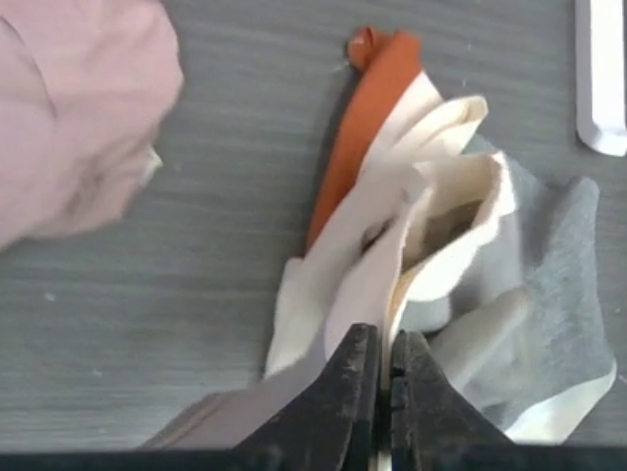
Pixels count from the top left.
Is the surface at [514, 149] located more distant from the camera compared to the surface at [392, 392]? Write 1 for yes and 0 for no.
1
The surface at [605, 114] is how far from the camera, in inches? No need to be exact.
Roughly 18 inches.
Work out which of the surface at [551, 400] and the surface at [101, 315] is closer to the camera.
The closer one is the surface at [101, 315].
